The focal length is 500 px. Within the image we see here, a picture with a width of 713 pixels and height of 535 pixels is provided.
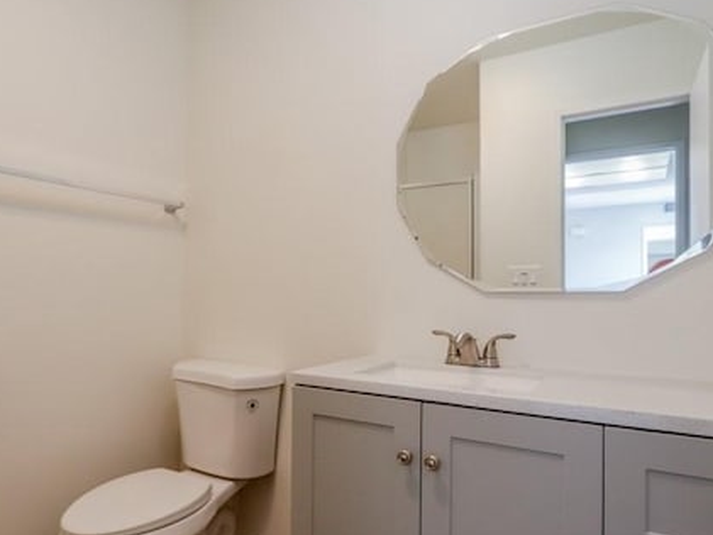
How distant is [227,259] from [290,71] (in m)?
0.75

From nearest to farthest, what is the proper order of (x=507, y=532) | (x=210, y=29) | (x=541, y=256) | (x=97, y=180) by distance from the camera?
1. (x=507, y=532)
2. (x=541, y=256)
3. (x=97, y=180)
4. (x=210, y=29)

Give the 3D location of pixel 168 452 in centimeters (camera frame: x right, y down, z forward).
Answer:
(-77, 76, 198)

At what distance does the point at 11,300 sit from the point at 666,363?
1850mm

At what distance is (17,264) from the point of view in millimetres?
1505

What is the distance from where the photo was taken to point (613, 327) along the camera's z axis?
4.47ft

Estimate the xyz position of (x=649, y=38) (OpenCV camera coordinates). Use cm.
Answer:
(74, -58, 137)

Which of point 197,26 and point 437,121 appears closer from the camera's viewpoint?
point 437,121

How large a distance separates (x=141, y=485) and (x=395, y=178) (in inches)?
49.6

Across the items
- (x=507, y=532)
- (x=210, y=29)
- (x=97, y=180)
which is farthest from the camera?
(x=210, y=29)

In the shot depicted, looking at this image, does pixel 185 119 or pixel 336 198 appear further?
pixel 185 119

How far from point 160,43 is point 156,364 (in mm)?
1311

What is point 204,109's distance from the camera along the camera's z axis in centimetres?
208

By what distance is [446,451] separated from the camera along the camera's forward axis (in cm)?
109

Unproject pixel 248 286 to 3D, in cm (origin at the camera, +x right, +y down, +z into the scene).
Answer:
(-43, 8, 192)

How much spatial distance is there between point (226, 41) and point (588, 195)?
4.91ft

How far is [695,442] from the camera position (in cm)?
89

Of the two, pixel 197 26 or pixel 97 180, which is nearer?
pixel 97 180

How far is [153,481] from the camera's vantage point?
5.03ft

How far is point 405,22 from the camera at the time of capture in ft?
5.44

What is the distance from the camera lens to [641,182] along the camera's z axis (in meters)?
1.38

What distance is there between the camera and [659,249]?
1.33m

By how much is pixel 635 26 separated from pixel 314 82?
0.97 metres
